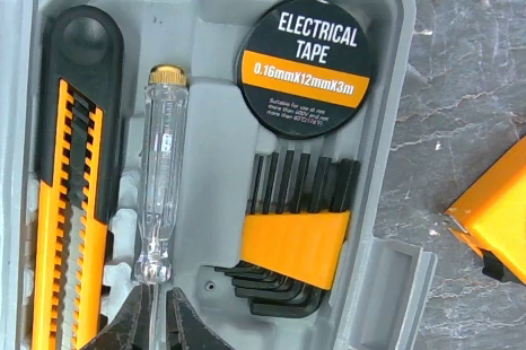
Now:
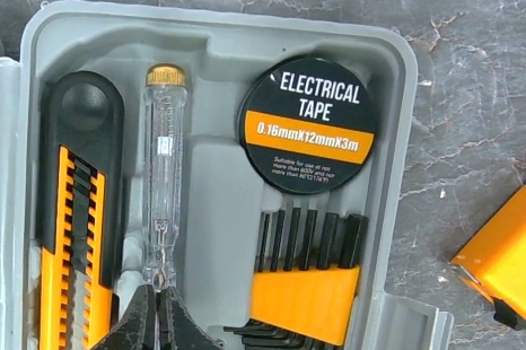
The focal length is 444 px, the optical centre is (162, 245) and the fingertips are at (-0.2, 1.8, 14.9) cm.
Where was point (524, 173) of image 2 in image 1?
[521, 128]
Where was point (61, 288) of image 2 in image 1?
[57, 221]
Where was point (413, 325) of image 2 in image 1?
[398, 269]
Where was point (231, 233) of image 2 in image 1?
[225, 174]
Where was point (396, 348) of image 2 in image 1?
[381, 291]
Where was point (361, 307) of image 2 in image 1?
[350, 251]
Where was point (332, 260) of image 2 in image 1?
[323, 204]
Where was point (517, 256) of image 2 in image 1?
[508, 205]
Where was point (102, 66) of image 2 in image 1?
[104, 3]
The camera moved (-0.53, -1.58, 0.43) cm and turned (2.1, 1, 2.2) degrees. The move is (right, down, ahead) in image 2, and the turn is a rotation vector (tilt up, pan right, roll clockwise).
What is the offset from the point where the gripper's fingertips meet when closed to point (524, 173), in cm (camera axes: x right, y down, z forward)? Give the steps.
Same point in image 1: (521, 128)
Lens distortion: small
Without the rotation = (521, 128) rotated by (-2.1, -1, -2.2) degrees = (501, 134)
Disparity in y = 134 - 173 = -39 px
Pixels from centre = 134 - 245 = -111 px
Depth = (focal length * move down - pixels from centre * move ahead) / disparity = (444 * (-1.58) - (-111) * 0.43) / (-39) = (-701.52 - (-47.73)) / (-39) = -653.79 / (-39) = 16.8 cm
Right of the camera ≈ 13.9 cm
Down from the camera ≈ -2.8 cm
Offset = (right, down, depth) - fingertips = (13.9, -2.8, 16.8) - (-0.2, 1.8, 14.9) = (14.1, -4.6, 1.9) cm
Between the fingers? no
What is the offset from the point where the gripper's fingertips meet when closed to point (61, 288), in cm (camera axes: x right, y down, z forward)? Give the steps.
Same point in image 1: (57, 221)
Lens distortion: small
Without the rotation = (57, 221) rotated by (-2.1, -1, -2.2) degrees = (48, 241)
Disparity in y = 241 - 288 = -47 px
Pixels from centre = 241 - 245 = -4 px
Depth = (focal length * move down - pixels from centre * move ahead) / disparity = (444 * (-1.58) - (-4) * 0.43) / (-47) = (-701.52 - (-1.72)) / (-47) = -699.8 / (-47) = 14.9 cm
Right of the camera = (x - centre x) * depth / focal length = (61 - 162) * 14.9 / 444 = -3.4 cm
Down from the camera = (y - centre y) * depth / focal length = (288 - 245) * 14.9 / 444 = 1.4 cm
Offset = (right, down, depth) - fingertips = (-3.4, 1.4, 14.9) - (-0.2, 1.8, 14.9) = (-3.2, -0.4, 0.0) cm
Between the fingers? maybe
